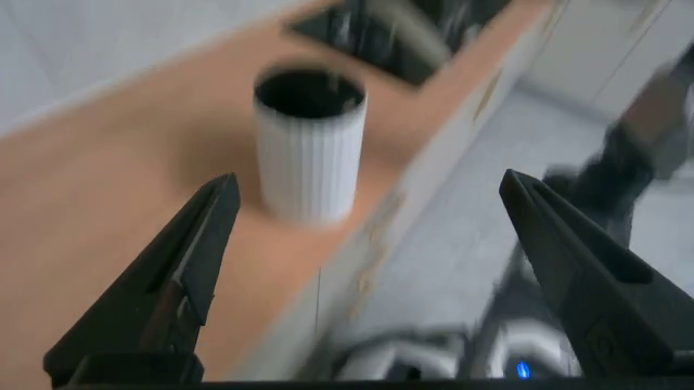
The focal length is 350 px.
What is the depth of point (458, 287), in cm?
117.4
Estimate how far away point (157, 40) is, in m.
0.750
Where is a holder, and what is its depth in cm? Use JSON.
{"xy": [309, 141], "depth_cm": 38.6}
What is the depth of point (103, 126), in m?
0.679
